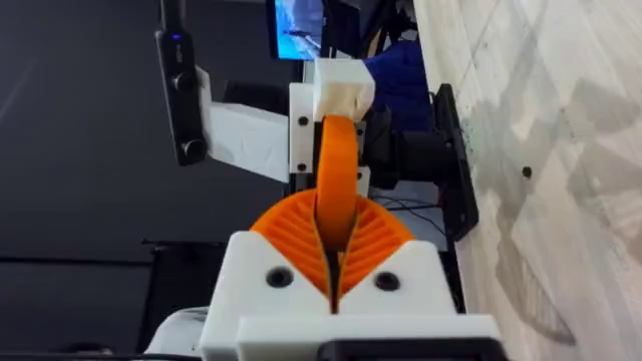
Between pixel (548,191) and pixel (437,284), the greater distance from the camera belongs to pixel (548,191).
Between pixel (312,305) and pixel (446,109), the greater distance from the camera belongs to pixel (446,109).
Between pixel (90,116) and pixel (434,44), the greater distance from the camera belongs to pixel (90,116).
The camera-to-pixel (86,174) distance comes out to 152.5 centimetres.
